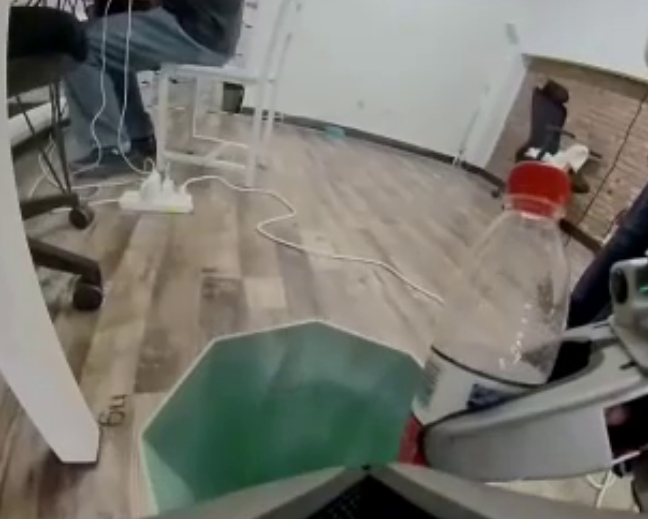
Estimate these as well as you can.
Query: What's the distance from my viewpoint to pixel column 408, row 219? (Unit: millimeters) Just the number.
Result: 1395
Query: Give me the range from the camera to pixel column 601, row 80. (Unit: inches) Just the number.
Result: 78.4
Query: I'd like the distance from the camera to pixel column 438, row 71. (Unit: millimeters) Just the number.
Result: 2720
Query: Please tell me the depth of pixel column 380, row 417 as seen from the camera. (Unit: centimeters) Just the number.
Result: 27.9
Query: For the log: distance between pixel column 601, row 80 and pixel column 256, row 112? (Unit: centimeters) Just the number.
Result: 281.1
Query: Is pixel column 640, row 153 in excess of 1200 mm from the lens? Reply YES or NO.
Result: YES
